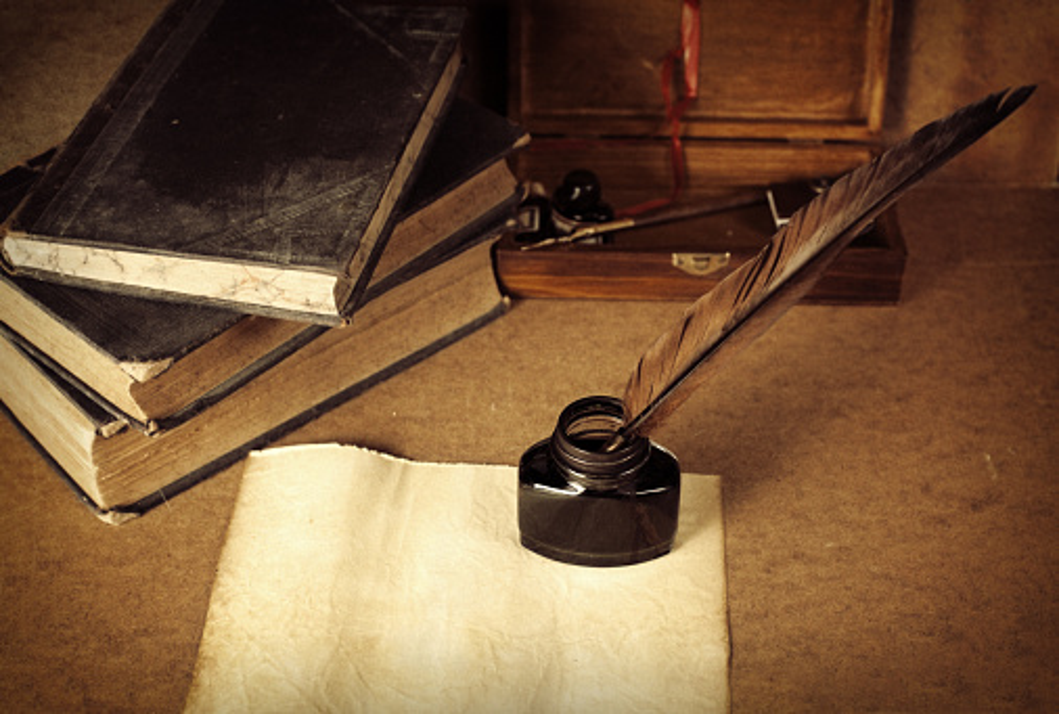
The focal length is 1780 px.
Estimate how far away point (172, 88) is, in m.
0.785
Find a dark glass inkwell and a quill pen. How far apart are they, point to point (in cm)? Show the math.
Dark glass inkwell: pixel (597, 491), depth ≈ 68.7 cm
Quill pen: pixel (792, 266), depth ≈ 62.9 cm
Difference across the image ≈ 10.7 cm
Depth difference = 68.7 − 62.9 = 5.8 cm
Total distance = √(difference across the image² + depth difference²) = √(10.7² + 5.8²) = 12.2 cm
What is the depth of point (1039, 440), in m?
0.769
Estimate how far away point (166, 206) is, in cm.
72.6
